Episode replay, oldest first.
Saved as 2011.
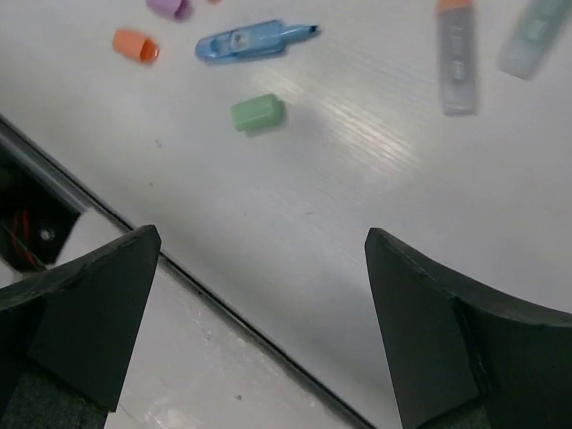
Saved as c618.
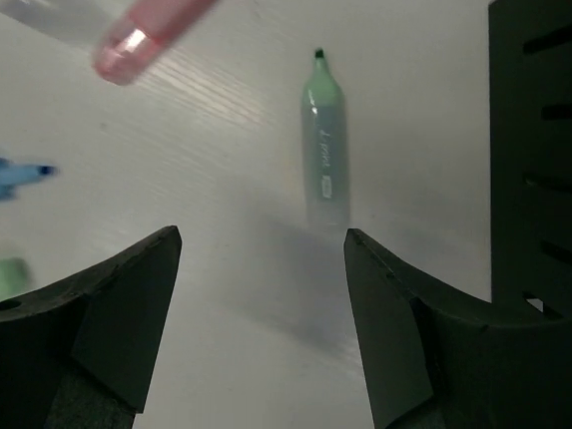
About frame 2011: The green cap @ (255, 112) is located 7.6 inches from the end effector's fingertips.
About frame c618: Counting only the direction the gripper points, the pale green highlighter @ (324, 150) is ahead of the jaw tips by 3.2 inches.
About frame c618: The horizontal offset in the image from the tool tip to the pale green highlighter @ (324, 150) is 1.3 inches right.
